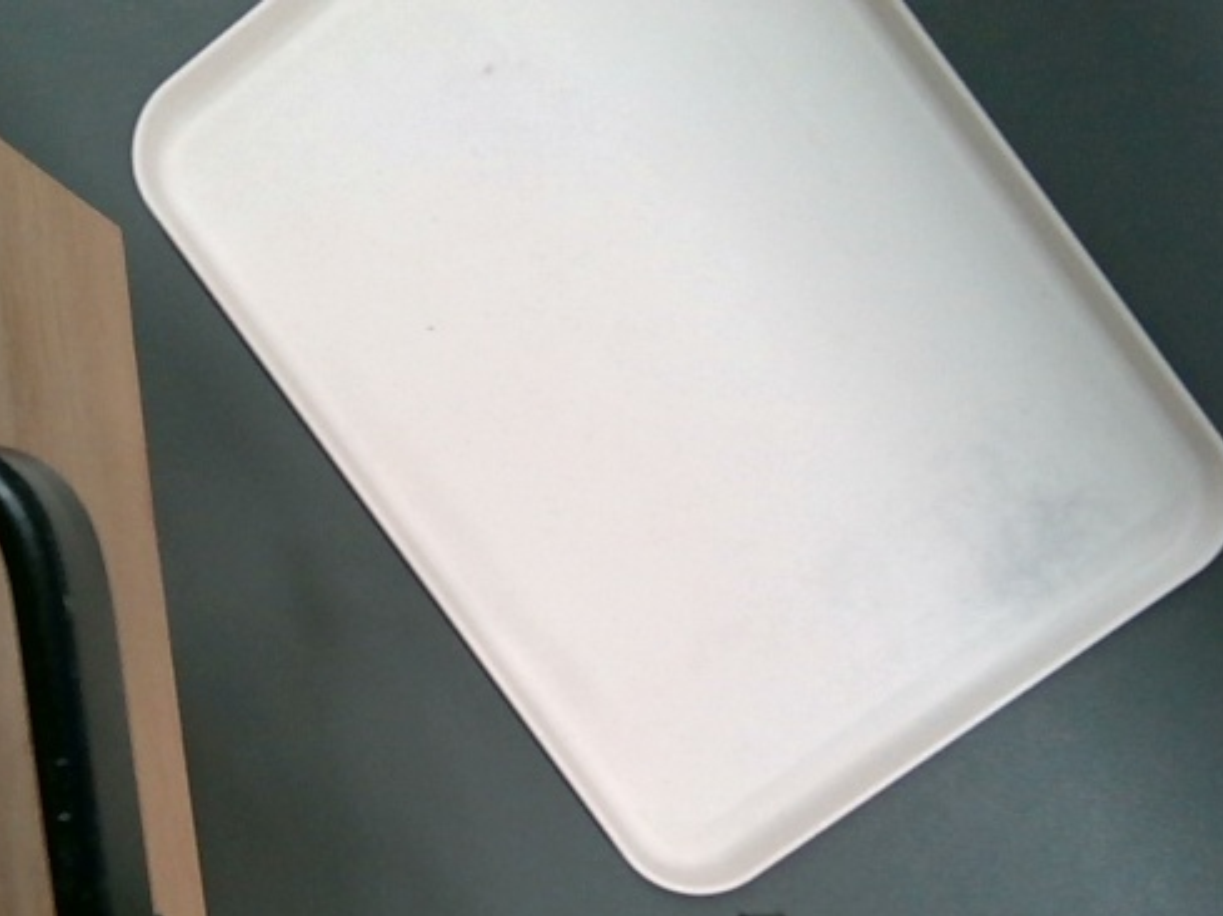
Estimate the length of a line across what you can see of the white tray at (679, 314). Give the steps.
Actual size ≈ 27.0 cm
Opposite edges: (392, 534), (977, 106)
Size in pixels = sqrt((977 - 392)^2 + (534 - 106)^2) = 725 px
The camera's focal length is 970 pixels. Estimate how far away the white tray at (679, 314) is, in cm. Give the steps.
Depth = focal length * actual size / size in pixels = 970 * 27.0 / 725 = 36.1 cm
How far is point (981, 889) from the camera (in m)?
0.374
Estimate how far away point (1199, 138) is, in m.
0.350
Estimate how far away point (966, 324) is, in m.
0.361
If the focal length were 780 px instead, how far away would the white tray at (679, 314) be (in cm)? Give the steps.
Depth = focal length * actual size / size in pixels = 780 * 27.0 / 725 = 29.0 cm
